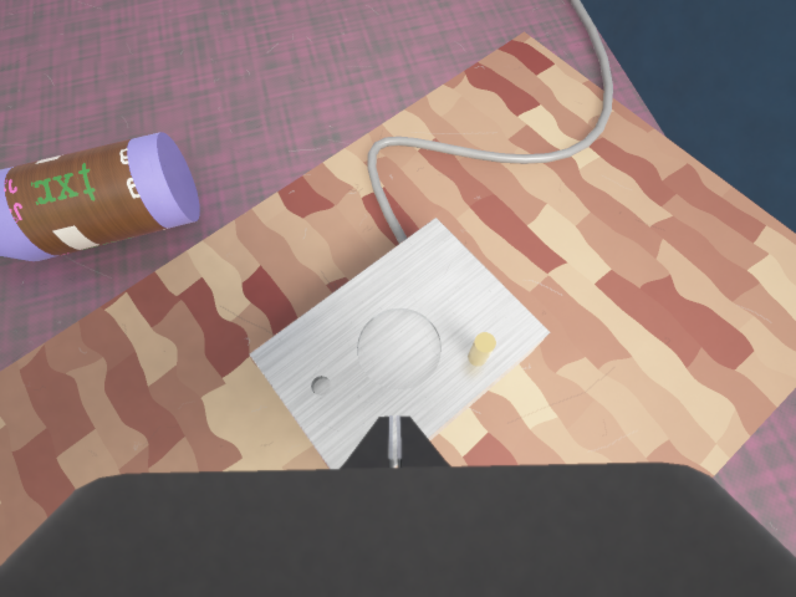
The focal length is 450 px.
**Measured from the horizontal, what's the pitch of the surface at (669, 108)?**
90°

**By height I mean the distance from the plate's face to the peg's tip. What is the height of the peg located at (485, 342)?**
22 mm

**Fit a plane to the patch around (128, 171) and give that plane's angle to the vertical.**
69°

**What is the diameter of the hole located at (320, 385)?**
8 mm

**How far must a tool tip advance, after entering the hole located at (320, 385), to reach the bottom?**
5 mm

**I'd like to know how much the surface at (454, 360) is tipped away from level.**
0°

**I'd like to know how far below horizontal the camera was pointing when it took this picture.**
68°

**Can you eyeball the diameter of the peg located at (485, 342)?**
8 mm

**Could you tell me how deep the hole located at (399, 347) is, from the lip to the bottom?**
3 mm

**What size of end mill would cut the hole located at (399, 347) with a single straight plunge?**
37 mm

